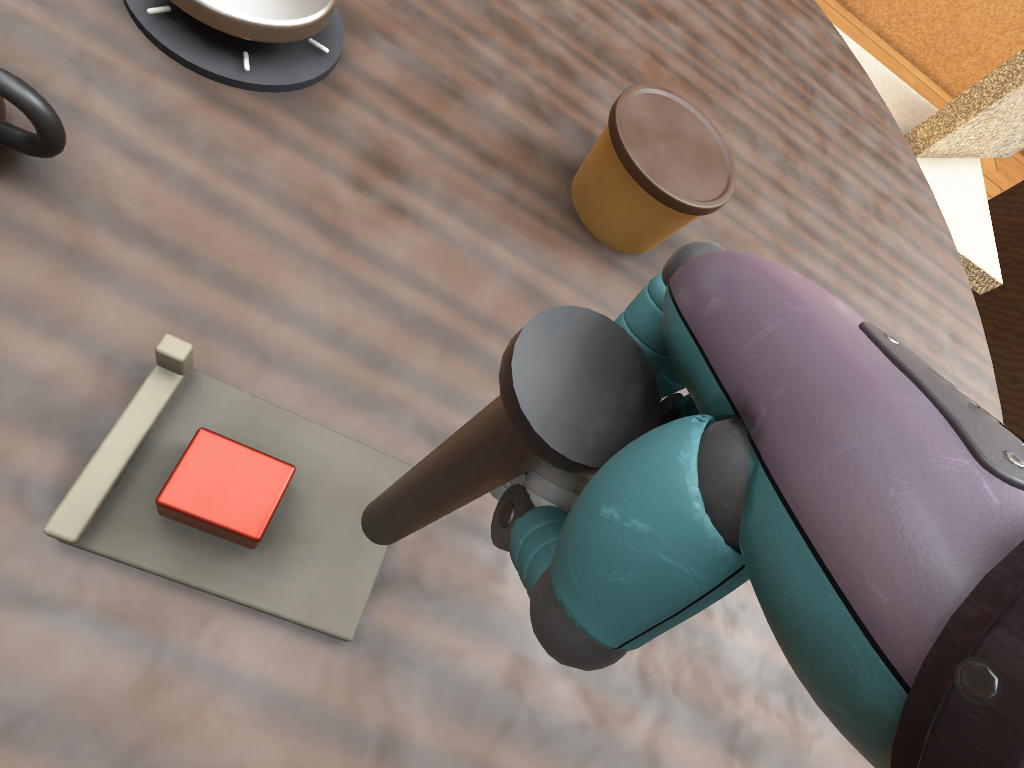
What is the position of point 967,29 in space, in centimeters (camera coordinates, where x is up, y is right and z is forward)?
(164.3, 211.1, 282.3)

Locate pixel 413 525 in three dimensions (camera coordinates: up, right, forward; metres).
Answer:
(-0.050, -0.035, 0.217)

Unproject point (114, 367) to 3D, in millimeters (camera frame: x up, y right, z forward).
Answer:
(8, -186, 284)

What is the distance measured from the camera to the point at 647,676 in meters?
0.346

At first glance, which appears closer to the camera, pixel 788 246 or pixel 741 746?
pixel 741 746

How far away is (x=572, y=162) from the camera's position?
0.480 meters

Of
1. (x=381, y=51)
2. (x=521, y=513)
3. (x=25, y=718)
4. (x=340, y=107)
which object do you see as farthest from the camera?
(x=381, y=51)

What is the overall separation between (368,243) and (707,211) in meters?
0.226

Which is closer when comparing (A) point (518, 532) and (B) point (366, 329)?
(A) point (518, 532)

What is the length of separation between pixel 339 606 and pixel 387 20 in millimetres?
406

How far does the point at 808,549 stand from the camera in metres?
0.076

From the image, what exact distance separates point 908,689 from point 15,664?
0.969 feet

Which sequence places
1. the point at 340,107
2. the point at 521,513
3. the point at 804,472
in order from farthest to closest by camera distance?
1. the point at 340,107
2. the point at 521,513
3. the point at 804,472

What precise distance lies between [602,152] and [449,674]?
33.9 cm

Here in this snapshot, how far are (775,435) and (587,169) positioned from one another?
390mm

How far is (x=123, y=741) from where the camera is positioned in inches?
9.36

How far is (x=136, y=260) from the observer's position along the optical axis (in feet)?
1.006

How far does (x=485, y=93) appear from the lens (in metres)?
0.465

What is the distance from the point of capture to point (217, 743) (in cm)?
25.0

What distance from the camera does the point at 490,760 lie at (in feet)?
0.963

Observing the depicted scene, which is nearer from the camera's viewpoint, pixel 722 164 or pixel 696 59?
pixel 722 164

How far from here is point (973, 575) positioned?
6.5cm

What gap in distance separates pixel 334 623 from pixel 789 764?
0.947 feet
